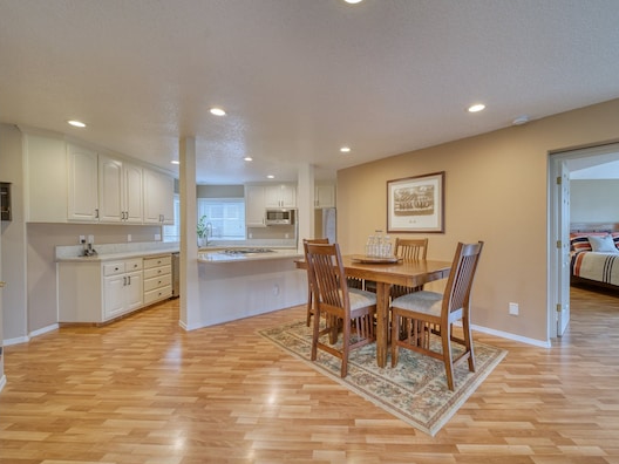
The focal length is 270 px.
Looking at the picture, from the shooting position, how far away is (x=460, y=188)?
10.3 ft

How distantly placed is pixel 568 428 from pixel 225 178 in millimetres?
5876

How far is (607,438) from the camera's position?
4.41 ft

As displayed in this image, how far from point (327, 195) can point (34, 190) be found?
426cm

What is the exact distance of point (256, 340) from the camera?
2.86m

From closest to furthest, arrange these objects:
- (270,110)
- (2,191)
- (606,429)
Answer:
(606,429) → (270,110) → (2,191)

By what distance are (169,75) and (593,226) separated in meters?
8.45

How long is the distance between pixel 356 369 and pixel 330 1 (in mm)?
2423

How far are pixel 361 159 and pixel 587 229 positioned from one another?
587 centimetres

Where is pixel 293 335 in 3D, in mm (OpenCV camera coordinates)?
(-154, 1131, 2934)

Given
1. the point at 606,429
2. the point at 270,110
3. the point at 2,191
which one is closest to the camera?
the point at 606,429

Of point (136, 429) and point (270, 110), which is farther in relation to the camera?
point (270, 110)

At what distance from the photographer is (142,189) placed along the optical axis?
14.5 ft

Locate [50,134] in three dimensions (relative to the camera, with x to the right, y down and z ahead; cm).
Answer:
(-285, -109, 319)

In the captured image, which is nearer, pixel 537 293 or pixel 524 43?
pixel 524 43

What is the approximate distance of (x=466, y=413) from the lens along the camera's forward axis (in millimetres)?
1603

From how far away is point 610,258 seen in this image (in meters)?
4.01

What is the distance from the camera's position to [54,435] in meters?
1.62

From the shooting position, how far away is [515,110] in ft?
7.53

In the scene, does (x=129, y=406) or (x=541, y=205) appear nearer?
(x=129, y=406)

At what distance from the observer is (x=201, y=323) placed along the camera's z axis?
130 inches

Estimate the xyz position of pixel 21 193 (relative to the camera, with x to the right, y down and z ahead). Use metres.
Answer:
(-3.03, -0.41, 3.07)

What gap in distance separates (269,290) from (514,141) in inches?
138
